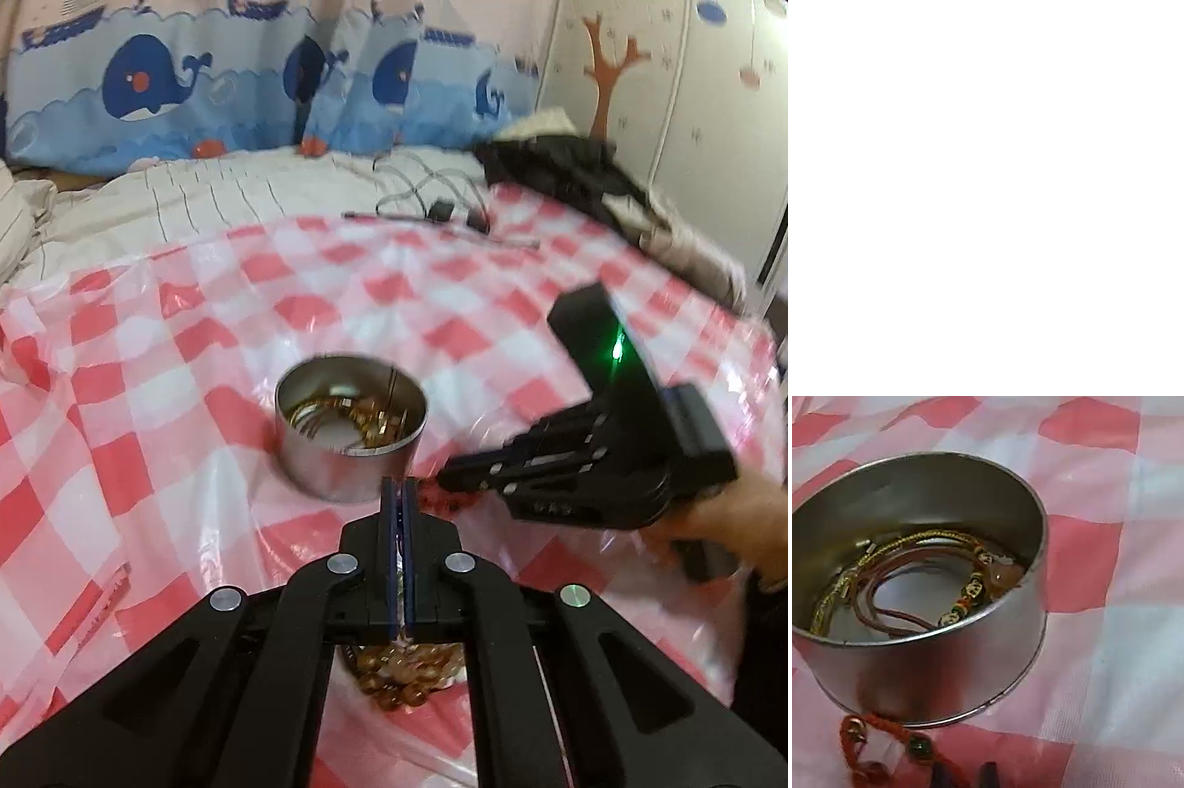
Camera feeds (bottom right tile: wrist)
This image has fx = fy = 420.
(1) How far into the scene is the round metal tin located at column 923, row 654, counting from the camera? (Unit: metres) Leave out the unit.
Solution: 0.107
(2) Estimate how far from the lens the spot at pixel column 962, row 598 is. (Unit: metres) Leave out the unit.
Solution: 0.163
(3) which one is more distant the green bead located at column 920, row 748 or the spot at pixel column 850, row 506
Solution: spot at pixel column 850, row 506
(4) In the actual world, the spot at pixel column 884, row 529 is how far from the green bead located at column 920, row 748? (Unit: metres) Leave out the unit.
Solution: 0.101
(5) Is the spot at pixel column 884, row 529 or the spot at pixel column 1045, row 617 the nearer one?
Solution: spot at pixel column 1045, row 617
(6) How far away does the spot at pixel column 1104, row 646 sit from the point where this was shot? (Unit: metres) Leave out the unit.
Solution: 0.141
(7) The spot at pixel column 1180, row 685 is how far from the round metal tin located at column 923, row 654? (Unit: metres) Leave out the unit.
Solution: 0.080
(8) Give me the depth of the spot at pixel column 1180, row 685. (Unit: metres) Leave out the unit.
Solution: 0.120
